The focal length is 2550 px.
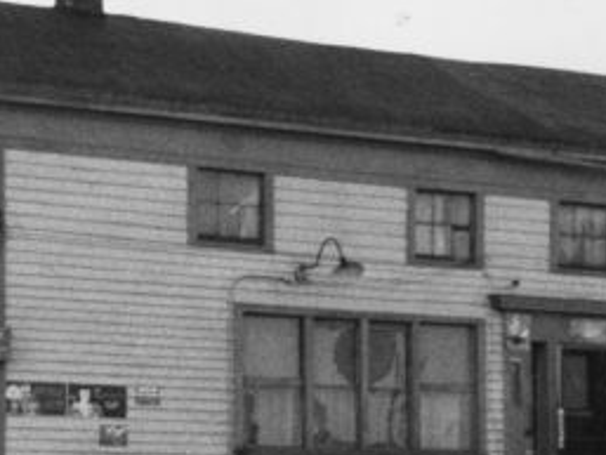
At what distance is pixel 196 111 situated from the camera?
3092cm

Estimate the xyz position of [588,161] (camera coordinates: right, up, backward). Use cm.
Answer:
(386, 89, -3444)

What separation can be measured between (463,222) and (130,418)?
19.2ft

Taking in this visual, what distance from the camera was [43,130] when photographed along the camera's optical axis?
29.9 metres

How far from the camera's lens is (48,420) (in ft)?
96.7

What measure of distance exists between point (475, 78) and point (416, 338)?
5413 millimetres

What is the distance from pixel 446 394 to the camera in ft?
109

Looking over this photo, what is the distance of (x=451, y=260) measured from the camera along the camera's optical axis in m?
33.4

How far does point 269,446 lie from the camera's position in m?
31.5

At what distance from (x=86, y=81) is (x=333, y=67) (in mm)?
5887

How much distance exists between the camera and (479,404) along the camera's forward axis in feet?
110

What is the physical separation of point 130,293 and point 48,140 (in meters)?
2.10

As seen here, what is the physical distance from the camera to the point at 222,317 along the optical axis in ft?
102

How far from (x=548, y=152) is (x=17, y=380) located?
8576mm

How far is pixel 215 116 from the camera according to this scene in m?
31.1

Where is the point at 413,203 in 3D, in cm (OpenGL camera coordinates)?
(144, 31, -3312)

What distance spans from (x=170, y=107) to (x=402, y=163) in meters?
3.75

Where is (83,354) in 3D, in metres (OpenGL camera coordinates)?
(-2.57, -1.49, -29.89)
